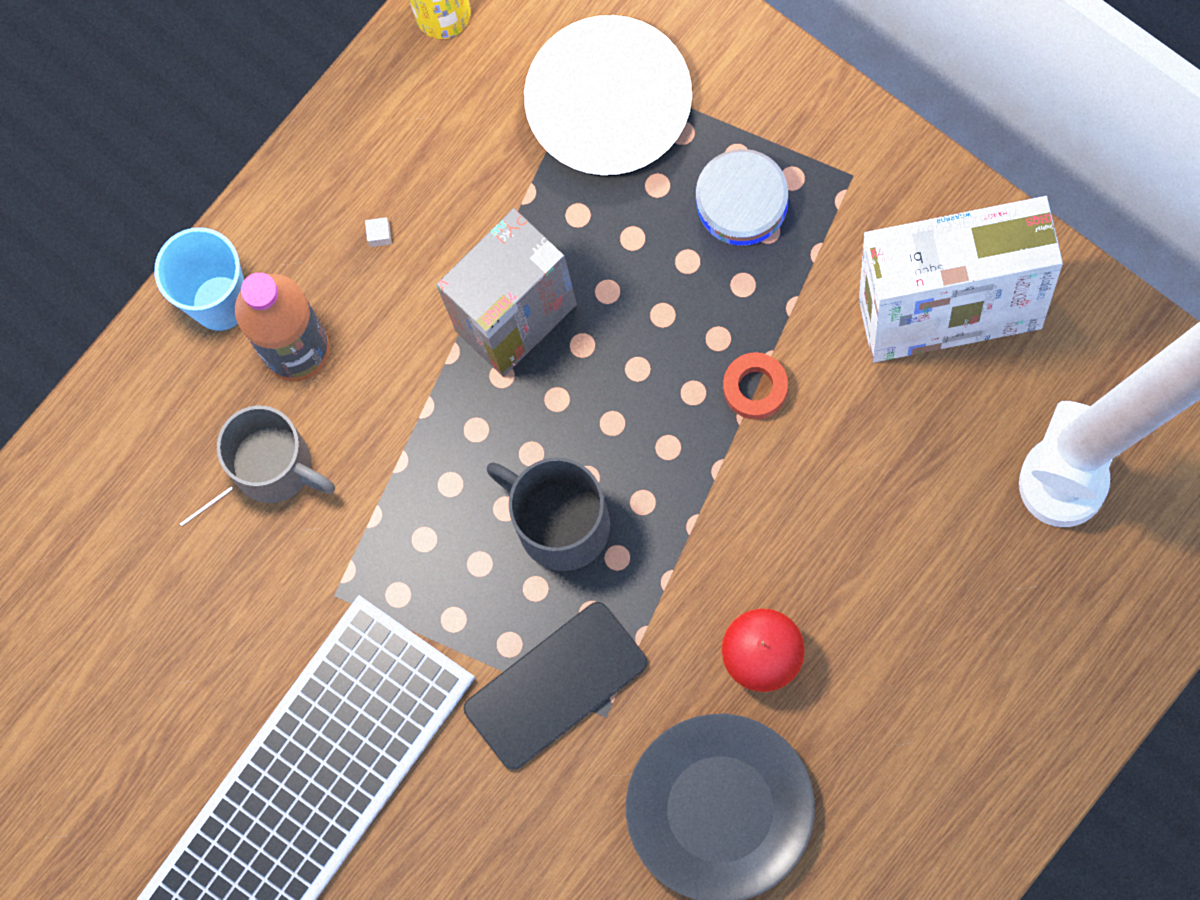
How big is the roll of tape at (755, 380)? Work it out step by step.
Physical size ~ 6.1 cm
Edges: (755, 353), (755, 419)
Size in pixels = 419 - 353 = 66 px
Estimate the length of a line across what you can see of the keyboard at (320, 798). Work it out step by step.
Physical size ~ 13.1 cm
Edges: (248, 746), (364, 830)
Size in pixels = sqrt((364 - 248)**2 + (830 - 746)**2) = 143 px
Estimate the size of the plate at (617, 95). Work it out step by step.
Physical size ~ 15.5 cm
Edges: (525, 95), (690, 95)
Size in pixels = 690 - 525 = 165 px
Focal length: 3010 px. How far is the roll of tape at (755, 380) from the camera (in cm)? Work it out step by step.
Depth = focal length * physical size / size in pixels = 3010 * 6.1 / 66 = 278.2 cm
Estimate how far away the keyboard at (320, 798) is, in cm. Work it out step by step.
Depth = focal length * physical size / size in pixels = 3010 * 13.1 / 143 = 275.7 cm
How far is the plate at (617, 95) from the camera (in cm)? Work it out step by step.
Depth = focal length * physical size / size in pixels = 3010 * 15.5 / 165 = 282.8 cm
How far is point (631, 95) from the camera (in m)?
2.829
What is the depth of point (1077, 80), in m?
2.750
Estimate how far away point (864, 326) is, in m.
2.770
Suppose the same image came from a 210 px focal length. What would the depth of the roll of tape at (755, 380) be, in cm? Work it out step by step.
Depth = focal length * physical size / size in pixels = 210 * 6.1 / 66 = 19.4 cm
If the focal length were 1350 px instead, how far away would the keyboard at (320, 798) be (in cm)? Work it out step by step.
Depth = focal length * physical size / size in pixels = 1350 * 13.1 / 143 = 123.7 cm
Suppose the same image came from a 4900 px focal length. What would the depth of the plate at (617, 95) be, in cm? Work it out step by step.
Depth = focal length * physical size / size in pixels = 4900 * 15.5 / 165 = 460.3 cm
